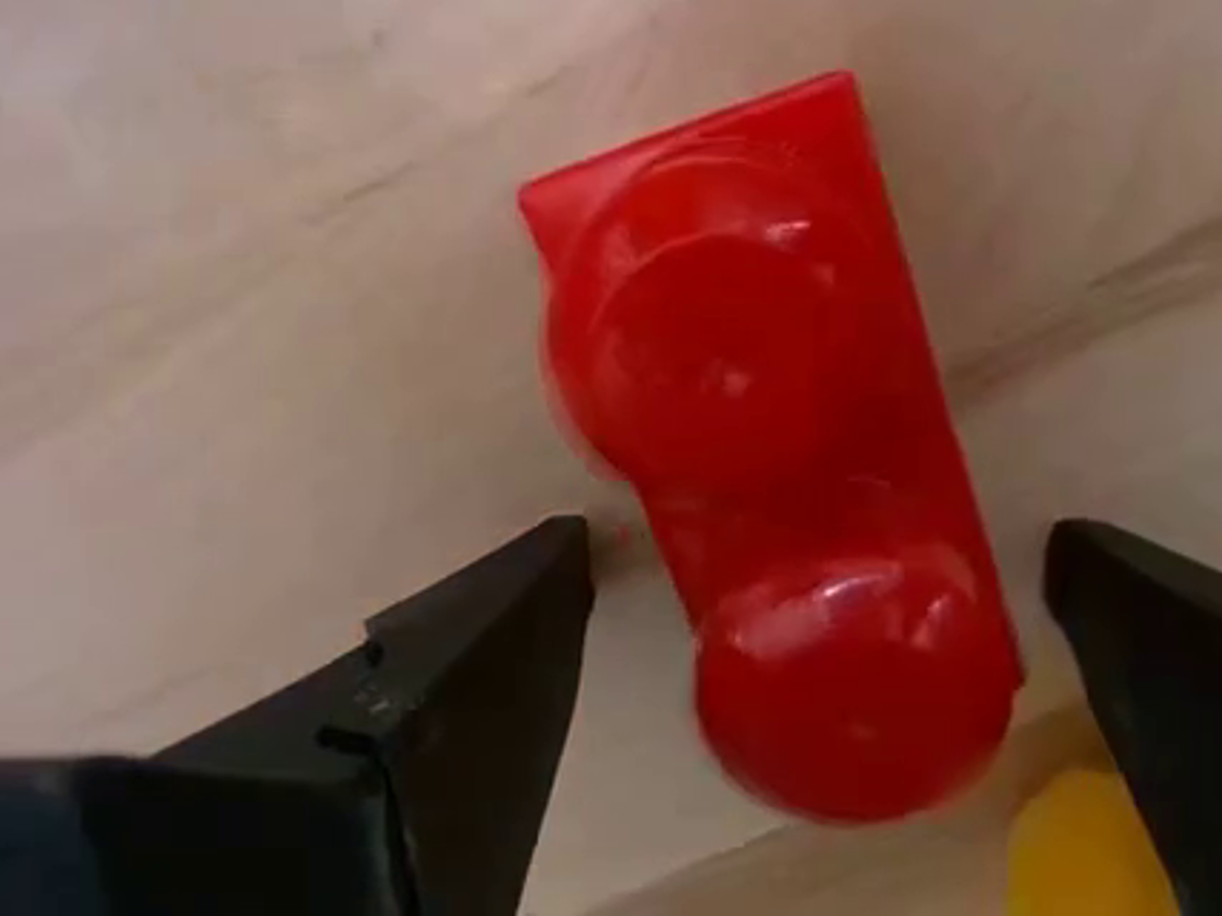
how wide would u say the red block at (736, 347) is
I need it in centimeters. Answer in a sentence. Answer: For the red block at (736, 347), the width is 2.6 cm.
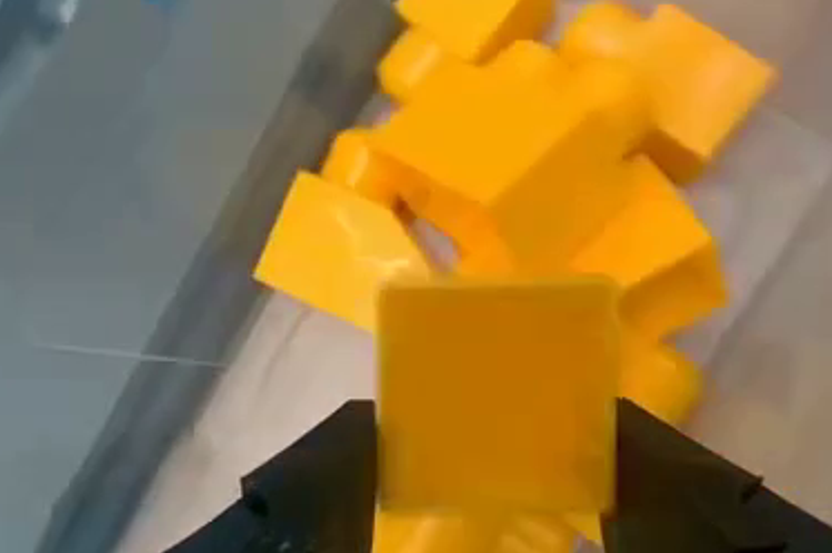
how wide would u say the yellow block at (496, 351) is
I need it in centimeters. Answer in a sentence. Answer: For the yellow block at (496, 351), the width is 3.0 cm.
